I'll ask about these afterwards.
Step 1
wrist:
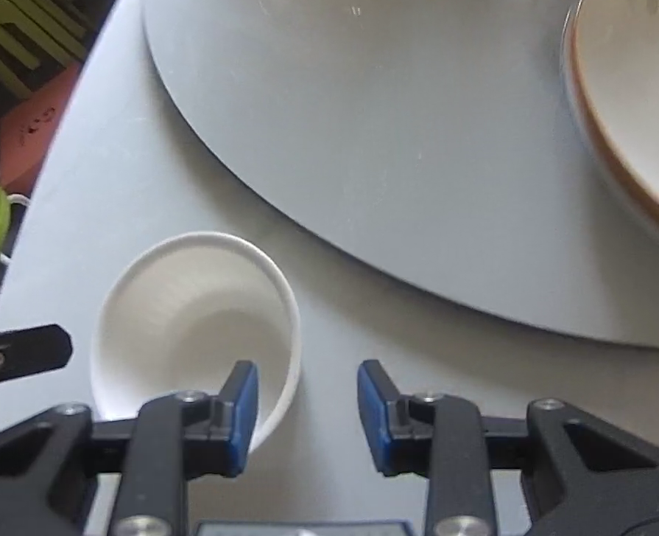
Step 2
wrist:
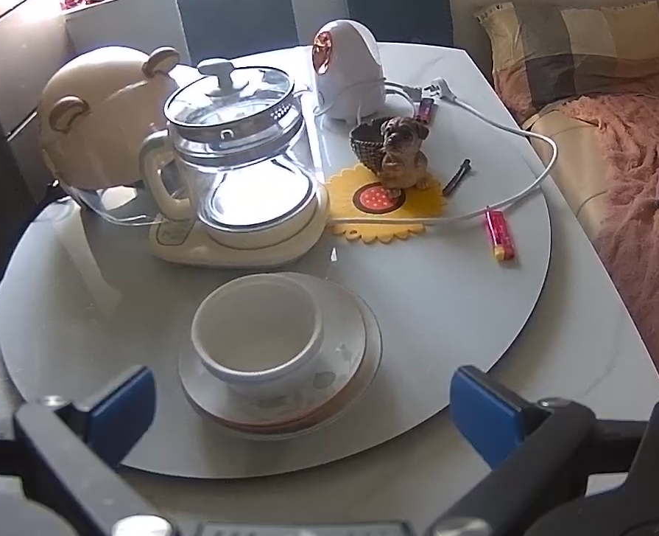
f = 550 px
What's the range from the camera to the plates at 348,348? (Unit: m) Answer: 0.514 meters
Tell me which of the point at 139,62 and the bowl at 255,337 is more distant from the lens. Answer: The point at 139,62
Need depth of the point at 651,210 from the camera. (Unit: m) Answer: 1.171 meters
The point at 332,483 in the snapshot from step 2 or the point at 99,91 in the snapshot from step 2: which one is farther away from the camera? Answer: The point at 99,91 in the snapshot from step 2
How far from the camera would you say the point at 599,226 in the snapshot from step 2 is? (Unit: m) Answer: 1.234 meters
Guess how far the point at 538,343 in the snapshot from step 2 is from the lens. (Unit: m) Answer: 0.552 meters
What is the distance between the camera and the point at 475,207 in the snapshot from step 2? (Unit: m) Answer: 0.697 meters
